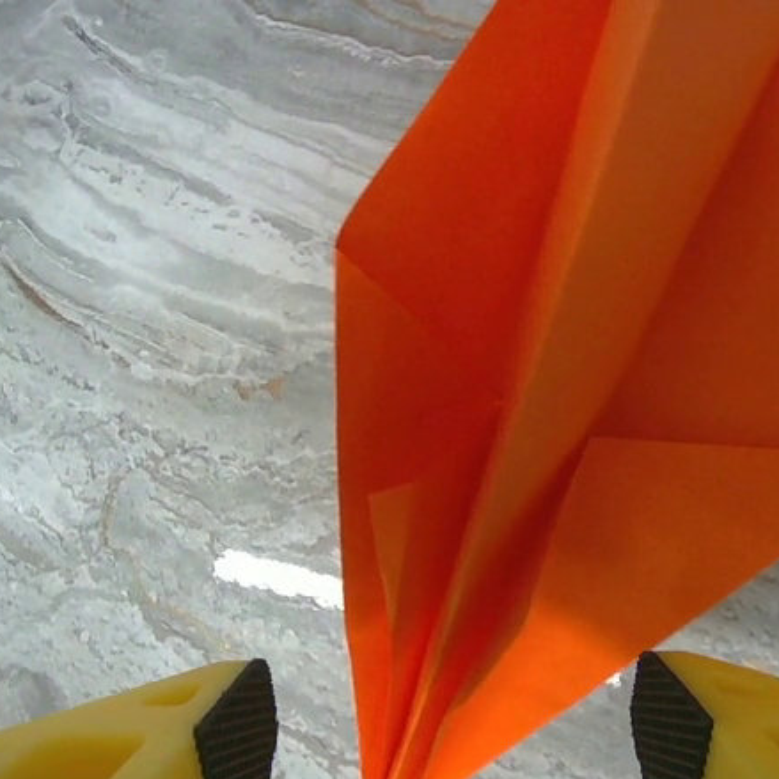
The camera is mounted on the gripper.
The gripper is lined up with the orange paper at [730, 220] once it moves 4.3 cm to the right and 5.5 cm up.
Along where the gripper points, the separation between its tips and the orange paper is 4.0 cm.
